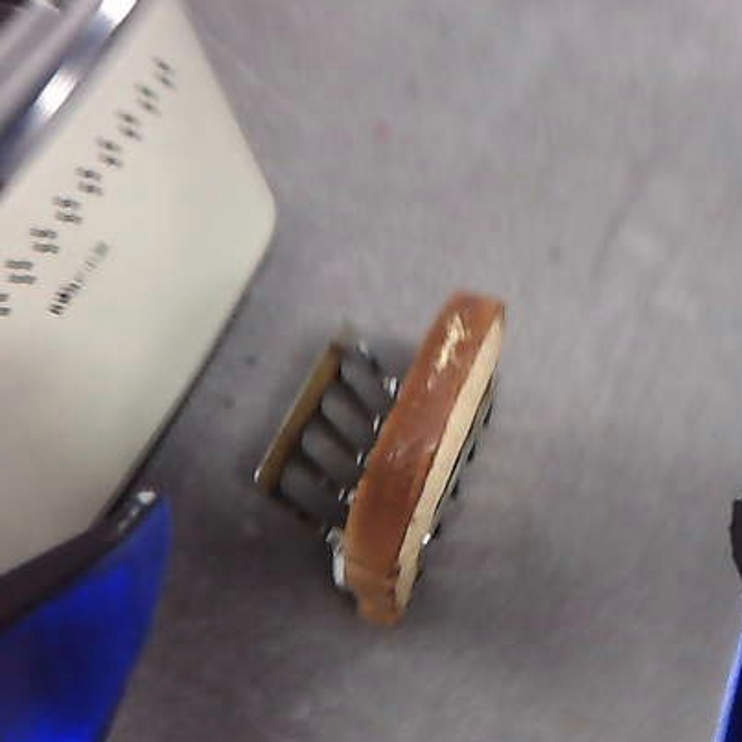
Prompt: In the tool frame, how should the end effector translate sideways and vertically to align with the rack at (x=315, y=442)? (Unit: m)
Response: It's 0.061 m left and 0.093 m down in the gripper's frame.

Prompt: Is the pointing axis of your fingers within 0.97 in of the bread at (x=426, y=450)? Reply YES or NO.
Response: NO

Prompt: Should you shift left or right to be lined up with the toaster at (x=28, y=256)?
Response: Confirmed: left.

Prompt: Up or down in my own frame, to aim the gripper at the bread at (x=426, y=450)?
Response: The gripper should go down.

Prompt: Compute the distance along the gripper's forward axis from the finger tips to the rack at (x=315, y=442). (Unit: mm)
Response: 210 mm in the pointing direction.

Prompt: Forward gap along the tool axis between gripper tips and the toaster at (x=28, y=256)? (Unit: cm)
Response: Something like 16.1 cm.

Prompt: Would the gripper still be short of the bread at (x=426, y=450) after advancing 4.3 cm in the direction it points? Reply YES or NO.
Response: YES

